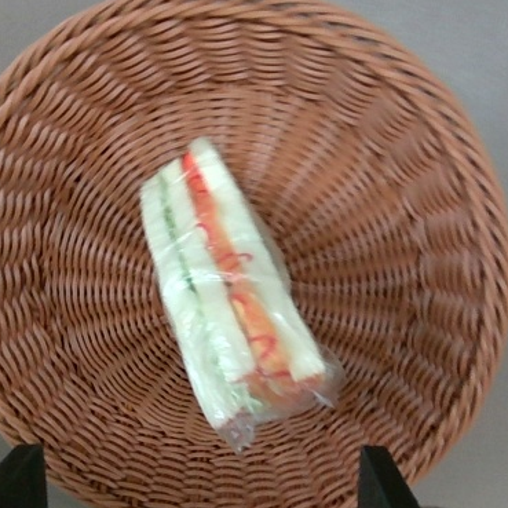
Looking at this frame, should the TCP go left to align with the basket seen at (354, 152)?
nope
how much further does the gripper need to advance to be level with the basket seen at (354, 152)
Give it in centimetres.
14.0 cm
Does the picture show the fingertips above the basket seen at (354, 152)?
nope
